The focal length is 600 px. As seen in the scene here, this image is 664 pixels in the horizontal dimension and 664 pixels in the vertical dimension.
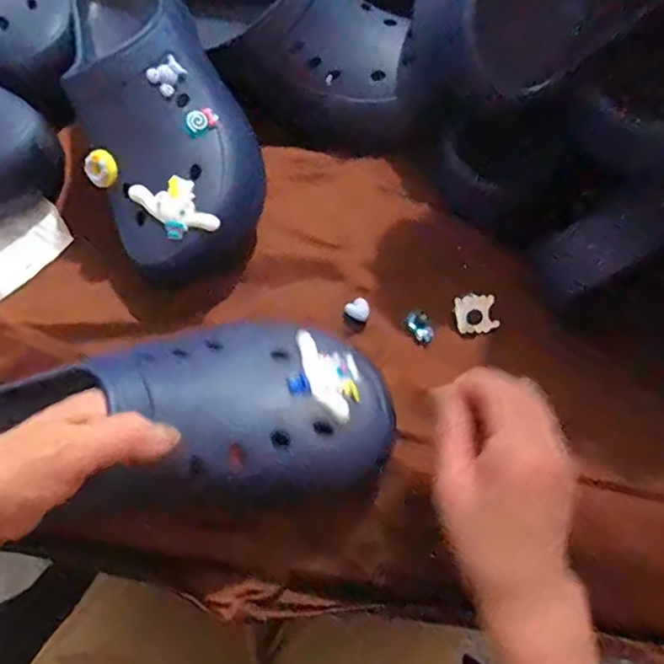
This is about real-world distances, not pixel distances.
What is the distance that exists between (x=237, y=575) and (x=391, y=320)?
20.5cm

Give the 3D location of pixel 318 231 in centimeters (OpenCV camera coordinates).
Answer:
(-1.0, -7.9, 47.1)

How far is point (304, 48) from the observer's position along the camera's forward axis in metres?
0.46

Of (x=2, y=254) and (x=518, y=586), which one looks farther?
(x=2, y=254)

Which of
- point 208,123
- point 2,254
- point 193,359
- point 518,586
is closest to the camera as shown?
point 518,586

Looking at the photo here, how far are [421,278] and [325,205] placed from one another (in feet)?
0.32

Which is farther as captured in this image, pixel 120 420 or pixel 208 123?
pixel 208 123

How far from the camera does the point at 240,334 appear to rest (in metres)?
0.39

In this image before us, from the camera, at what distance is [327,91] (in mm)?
481

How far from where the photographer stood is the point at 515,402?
1.058ft

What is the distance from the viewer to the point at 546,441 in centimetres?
31.3

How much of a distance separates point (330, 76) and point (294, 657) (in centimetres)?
46.0

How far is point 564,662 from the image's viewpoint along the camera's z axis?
0.29 metres

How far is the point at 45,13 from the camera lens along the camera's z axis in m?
0.48

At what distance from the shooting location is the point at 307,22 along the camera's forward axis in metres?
0.46

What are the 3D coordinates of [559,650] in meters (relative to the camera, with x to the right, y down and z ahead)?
(0.112, 0.156, 0.294)

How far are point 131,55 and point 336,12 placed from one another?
162 millimetres

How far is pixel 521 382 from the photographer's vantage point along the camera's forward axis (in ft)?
1.11

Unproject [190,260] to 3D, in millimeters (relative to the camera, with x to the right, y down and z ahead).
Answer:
(-99, -50, 421)

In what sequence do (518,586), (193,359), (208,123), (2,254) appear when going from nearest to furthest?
(518,586) < (193,359) < (208,123) < (2,254)

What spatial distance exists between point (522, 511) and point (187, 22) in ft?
1.35

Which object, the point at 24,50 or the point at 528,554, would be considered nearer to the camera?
the point at 528,554

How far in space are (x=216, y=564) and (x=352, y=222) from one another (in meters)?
0.27
